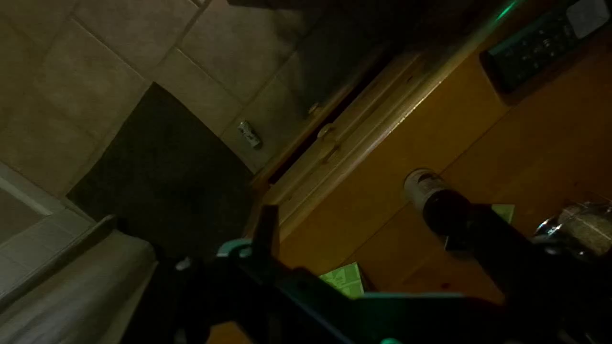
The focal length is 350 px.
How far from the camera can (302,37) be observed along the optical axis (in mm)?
1134

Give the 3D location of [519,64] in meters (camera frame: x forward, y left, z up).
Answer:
(0.363, -0.219, 0.113)

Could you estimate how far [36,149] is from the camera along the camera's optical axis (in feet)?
4.206

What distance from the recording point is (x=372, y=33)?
112.6 cm

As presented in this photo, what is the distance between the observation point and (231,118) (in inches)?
48.29

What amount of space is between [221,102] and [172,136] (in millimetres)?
225

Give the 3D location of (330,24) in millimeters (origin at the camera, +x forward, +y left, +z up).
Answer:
(1120, -72, 478)

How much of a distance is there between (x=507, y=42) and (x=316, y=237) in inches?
11.88

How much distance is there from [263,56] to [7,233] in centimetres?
107.0

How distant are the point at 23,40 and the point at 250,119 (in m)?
0.779

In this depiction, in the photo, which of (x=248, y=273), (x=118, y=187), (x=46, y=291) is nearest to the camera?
(x=248, y=273)

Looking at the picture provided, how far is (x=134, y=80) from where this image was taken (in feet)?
3.902

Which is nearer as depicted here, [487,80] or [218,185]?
[487,80]

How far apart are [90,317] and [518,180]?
114.0cm

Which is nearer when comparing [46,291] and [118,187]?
[46,291]

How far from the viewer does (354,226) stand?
44.0 centimetres

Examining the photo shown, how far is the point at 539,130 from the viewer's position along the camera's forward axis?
15.85 inches

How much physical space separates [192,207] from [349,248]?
1.024 metres

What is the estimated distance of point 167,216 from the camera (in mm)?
1363

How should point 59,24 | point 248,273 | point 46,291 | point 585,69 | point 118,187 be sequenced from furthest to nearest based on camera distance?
point 118,187 → point 59,24 → point 46,291 → point 585,69 → point 248,273

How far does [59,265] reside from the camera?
1129mm

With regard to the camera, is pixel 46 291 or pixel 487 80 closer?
pixel 487 80

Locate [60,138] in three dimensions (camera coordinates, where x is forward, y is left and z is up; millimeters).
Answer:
(1266, 891, 128)
